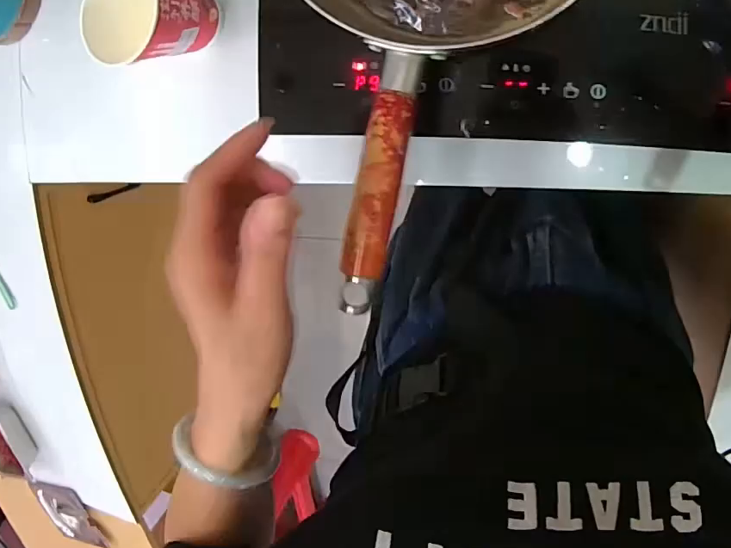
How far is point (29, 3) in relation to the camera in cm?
48.9

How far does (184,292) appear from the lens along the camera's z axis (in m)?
0.240

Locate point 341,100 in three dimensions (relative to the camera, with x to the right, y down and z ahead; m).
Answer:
(-0.020, -0.130, 0.383)

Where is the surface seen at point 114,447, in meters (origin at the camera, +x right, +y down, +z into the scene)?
(-0.425, 0.297, 0.781)

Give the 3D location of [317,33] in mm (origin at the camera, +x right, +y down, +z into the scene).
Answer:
(-39, -177, 364)

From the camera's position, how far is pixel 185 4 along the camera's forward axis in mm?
389

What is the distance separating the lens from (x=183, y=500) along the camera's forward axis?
324 millimetres

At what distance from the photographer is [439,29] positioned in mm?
327

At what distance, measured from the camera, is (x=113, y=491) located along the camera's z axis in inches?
30.62

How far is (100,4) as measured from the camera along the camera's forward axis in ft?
1.161

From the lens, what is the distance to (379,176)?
295 millimetres

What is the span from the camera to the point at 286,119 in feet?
1.314
